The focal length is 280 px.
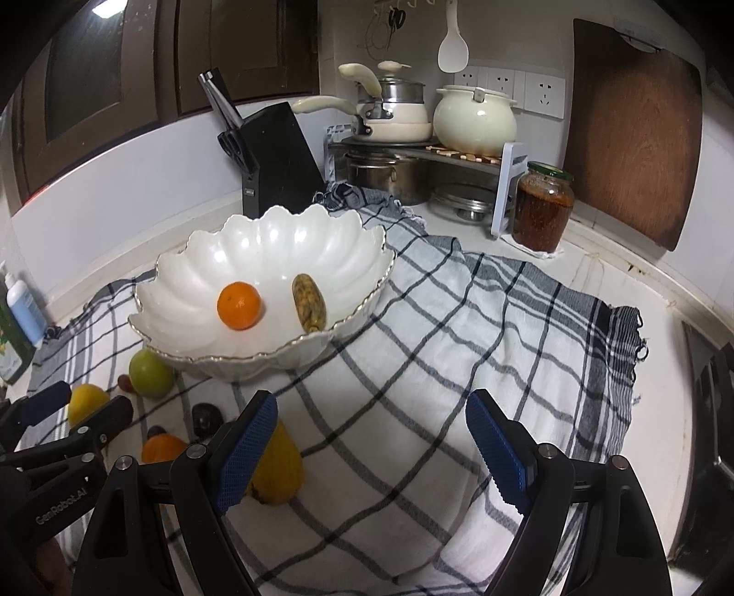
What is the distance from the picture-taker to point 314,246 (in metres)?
0.366

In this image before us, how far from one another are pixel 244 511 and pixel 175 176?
1.828 ft

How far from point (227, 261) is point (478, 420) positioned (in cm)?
36.6

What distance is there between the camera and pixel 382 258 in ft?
0.909

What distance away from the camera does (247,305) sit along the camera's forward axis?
253mm

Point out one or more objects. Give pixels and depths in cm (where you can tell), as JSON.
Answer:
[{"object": "green apple", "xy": [150, 372], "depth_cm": 19.4}, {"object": "black knife block", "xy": [278, 161], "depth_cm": 43.3}, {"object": "jar", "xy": [544, 209], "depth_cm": 36.0}, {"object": "spotted banana", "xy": [308, 308], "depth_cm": 25.2}, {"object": "wooden board", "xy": [633, 133]}, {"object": "yellow lemon", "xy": [87, 400]}]

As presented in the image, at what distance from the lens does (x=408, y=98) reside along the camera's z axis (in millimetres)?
431

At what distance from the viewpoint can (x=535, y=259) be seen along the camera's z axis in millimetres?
400

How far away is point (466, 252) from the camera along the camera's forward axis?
37.9 cm

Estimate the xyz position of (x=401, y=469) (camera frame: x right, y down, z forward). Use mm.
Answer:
(21, 107, 176)

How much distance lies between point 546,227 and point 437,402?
351mm

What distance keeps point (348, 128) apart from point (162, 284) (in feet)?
1.717

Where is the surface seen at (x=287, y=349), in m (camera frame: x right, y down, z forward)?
(-0.053, 0.021, 0.173)

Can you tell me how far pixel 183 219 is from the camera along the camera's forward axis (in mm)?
450

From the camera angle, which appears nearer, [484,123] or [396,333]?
[396,333]

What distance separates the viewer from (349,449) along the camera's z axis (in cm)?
18.8

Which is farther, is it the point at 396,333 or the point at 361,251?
the point at 361,251

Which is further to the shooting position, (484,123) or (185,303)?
(484,123)
